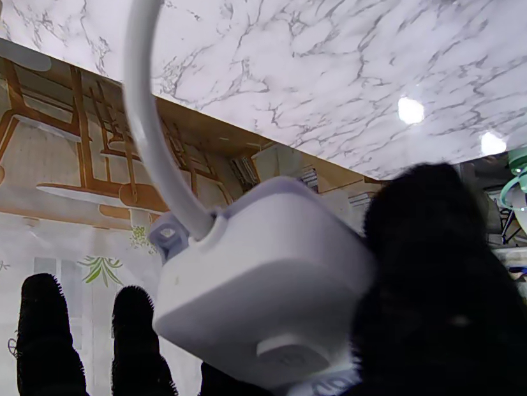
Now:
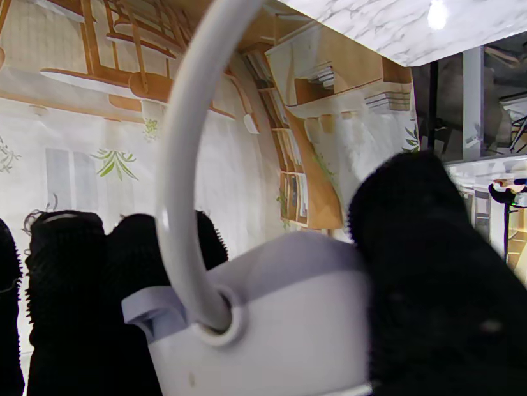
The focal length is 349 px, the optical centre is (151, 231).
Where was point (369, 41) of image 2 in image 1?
[340, 161]
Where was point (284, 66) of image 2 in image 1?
[269, 171]
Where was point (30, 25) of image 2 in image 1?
[31, 146]
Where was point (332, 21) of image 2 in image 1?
[303, 147]
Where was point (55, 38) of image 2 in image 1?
[53, 156]
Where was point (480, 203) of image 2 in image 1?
hidden
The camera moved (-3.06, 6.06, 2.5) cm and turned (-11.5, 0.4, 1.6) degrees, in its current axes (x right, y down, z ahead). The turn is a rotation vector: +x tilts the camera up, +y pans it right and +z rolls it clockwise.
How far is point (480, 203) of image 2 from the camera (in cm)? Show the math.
Match in image 1: hidden, so can't triangulate
Estimated depth ≈ 266.1 cm
